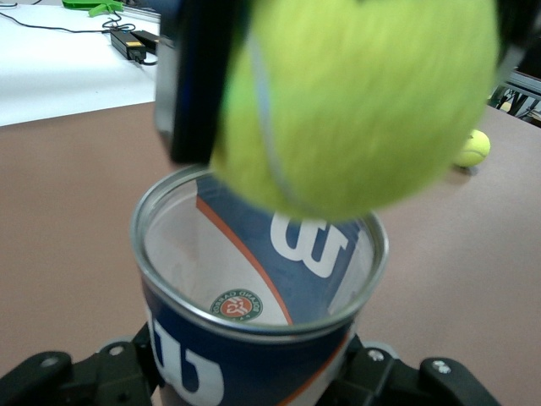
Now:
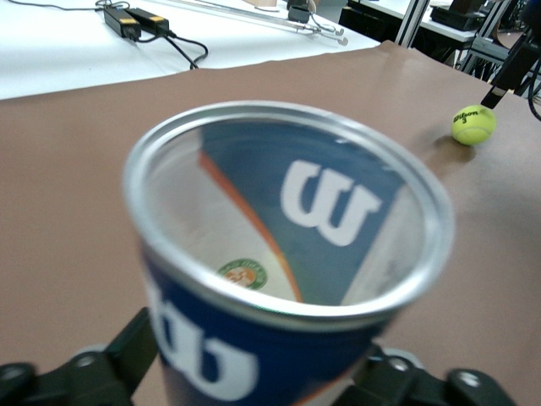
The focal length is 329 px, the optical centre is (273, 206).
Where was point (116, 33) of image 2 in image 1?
[122, 55]
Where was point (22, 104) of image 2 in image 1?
[32, 129]
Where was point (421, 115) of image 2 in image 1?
hidden
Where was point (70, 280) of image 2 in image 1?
[80, 306]
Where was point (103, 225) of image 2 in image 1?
[111, 251]
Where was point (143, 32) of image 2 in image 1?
[148, 54]
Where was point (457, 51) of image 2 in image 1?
hidden
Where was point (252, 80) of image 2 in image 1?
hidden
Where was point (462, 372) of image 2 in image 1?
on the gripper
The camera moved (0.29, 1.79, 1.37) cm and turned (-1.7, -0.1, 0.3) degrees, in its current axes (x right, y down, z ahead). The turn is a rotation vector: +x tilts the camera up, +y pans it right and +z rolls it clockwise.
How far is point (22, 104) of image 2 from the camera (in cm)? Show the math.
Same point in image 1: (32, 129)
Lens distortion: small
Without the rotation = (32, 129) rotated by (1.7, 0.1, -0.3) degrees = (31, 120)
Shift in y = 120 - 104 = 16 px
Pixels from centre = 120 - 206 = -86 px
Depth = (focal length × move down - pixels from centre × move ahead) / shift = (329 × 1.79 - (-86) × 1.37) / 16 = (588.91 - (-117.82)) / 16 = 706.73 / 16 = 44.2 cm
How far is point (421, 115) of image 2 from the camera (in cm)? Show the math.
Same point in image 1: hidden, so can't triangulate
Estimated depth ≈ 64.1 cm
